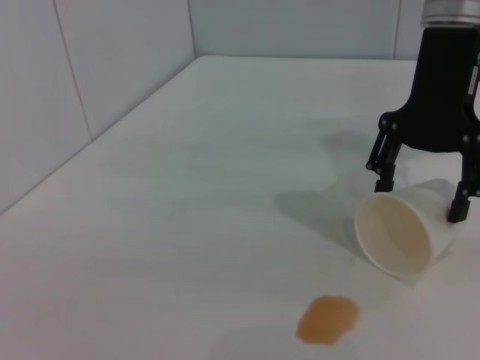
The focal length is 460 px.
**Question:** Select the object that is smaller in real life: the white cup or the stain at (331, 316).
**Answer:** the stain

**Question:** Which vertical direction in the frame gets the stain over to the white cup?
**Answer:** up

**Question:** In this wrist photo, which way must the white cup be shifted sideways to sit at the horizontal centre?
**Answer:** left

